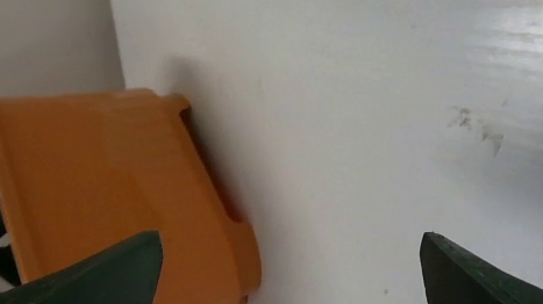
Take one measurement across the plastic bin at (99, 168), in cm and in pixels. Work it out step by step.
Real size ≈ 15.8 cm
Edges: (18, 264), (206, 170)
Apparent size = √((206 - 18)² + (264 - 170)²) = 210 px
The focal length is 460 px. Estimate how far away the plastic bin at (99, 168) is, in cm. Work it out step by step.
Distance from the camera = focal length · real size / apparent size = 460 · 15.8 / 210 = 34.6 cm
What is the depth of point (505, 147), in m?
0.17
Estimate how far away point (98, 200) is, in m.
0.34
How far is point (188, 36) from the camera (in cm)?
40.0
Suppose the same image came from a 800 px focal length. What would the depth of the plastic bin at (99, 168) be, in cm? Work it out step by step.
Distance from the camera = focal length · real size / apparent size = 800 · 15.8 / 210 = 60.2 cm
